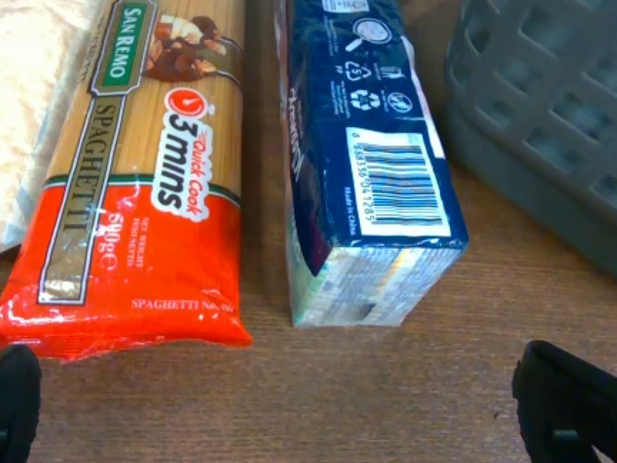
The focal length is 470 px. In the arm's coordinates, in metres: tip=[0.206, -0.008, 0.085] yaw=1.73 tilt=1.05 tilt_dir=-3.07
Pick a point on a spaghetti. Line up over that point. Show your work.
Spaghetti: at (142, 163)
Where the gripper would land: (250, 437)
Gap right in the picture ≈ -0.055 m
Gap up in the picture ≈ 0.103 m
Picture right, in the arm's axes = (cos(yaw), sin(yaw)) = (cos(1.73), sin(1.73)) = (-0.159, 0.987)
Picture up, in the arm's axes = (-sin(yaw), cos(yaw)) = (-0.987, -0.159)
Move = gap right · picture right + gap up · picture up = -0.055 · (-0.159, 0.987) + 0.103 · (-0.987, -0.159) = (-0.093, -0.071) m
Goal = tip + move = (0.206, -0.008) + (-0.093, -0.071) = (0.113, -0.079) m
Length of the move = √((-0.093)² + (-0.071)²) = 0.117 m
Lined up to begin with (within 0.02 m)? 0.117 ≥ 0.02, so no
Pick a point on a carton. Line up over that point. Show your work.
Carton: at (363, 150)
Where the gripper would land: (250, 437)
Gap right in the picture ≈ 0.031 m
Gap up in the picture ≈ 0.085 m
Picture right, in the arm's axes = (cos(yaw), sin(yaw)) = (cos(1.73), sin(1.73)) = (-0.159, 0.987)
Picture up, in the arm's axes = (-sin(yaw), cos(yaw)) = (-0.987, -0.159)
Move = gap right · picture right + gap up · picture up = 0.031 · (-0.159, 0.987) + 0.085 · (-0.987, -0.159) = (-0.089, 0.017) m
Goal = tip + move = (0.206, -0.008) + (-0.089, 0.017) = (0.117, 0.009) m
Length of the move = √((-0.089)² + 0.017²) = 0.091 m
Lined up to begin with (within 0.02 m)? 0.091 ≥ 0.02, so no
